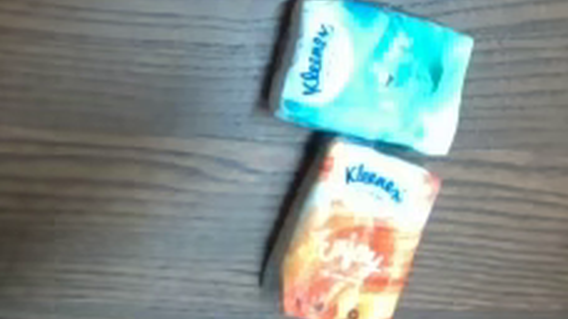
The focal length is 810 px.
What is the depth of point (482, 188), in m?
0.369
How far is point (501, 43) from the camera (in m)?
0.371
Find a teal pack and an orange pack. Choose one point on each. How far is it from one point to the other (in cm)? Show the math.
Teal pack: pixel (369, 80), depth ≈ 32.8 cm
Orange pack: pixel (352, 238), depth ≈ 33.0 cm
Difference in the image plane ≈ 6.4 cm
Depth difference = 33.0 − 32.8 = 0.2 cm
Distance = √(difference in the image plane² + depth difference²) = √(6.4² + 0.2²) = 6.4 cm
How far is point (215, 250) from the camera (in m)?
0.344
